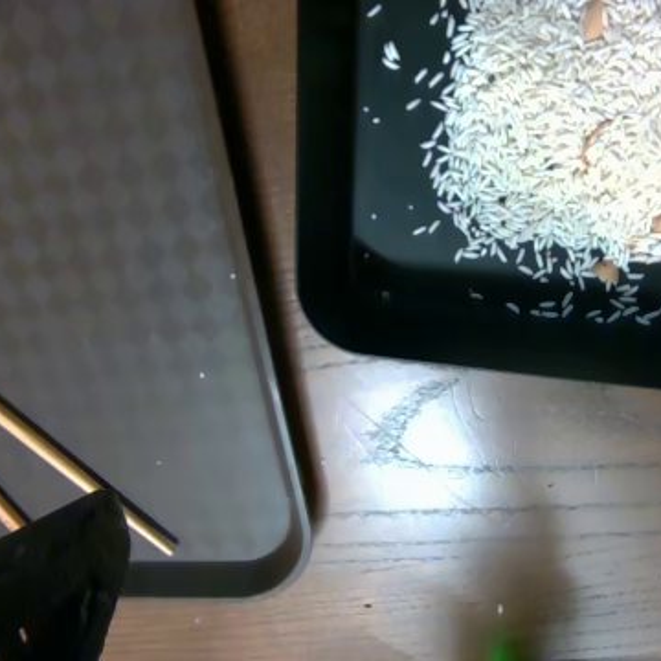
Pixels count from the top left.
Aligning the TCP with the black tray at x=388, y=303 requires a shift to the left.
Only counting the approach direction, the black tray at x=388, y=303 is forward of the fingertip plane by 16 cm.
